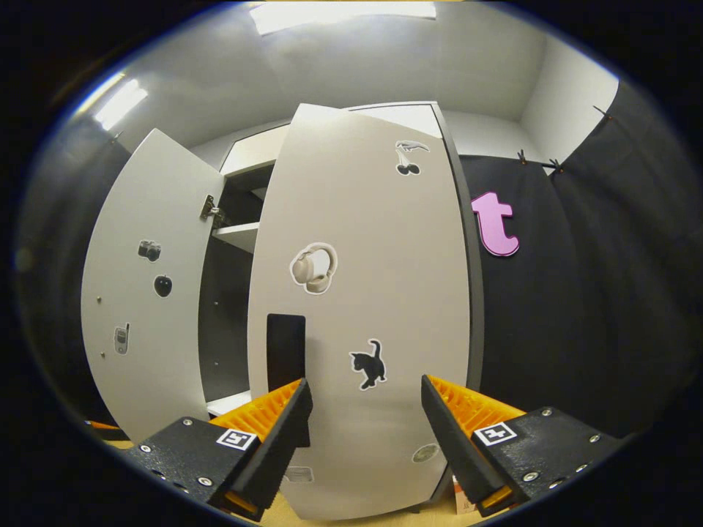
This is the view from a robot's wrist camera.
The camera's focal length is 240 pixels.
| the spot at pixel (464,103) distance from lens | 1449 mm. |
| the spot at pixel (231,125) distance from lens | 1803 mm. |
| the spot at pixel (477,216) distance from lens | 767 mm. |
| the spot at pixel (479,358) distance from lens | 233 mm. |
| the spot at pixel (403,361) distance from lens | 240 mm. |
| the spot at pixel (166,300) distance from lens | 326 mm. |
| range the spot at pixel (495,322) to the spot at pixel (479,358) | 525 mm. |
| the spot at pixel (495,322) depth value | 642 mm. |
